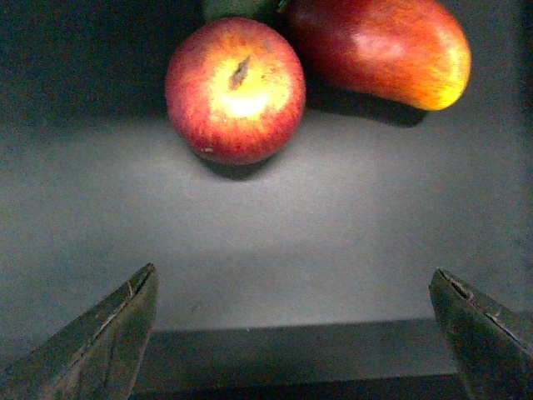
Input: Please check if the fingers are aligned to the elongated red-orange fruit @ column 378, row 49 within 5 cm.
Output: no
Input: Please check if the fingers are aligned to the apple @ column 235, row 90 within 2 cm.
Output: no
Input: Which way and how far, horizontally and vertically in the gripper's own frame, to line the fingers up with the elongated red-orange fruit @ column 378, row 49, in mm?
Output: You'd move 53 mm to the right and 52 mm up.
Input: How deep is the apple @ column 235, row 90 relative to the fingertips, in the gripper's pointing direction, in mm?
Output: I'd say 87 mm.
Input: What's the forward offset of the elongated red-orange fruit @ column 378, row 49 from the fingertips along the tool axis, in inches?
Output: Around 4.9 in to go.
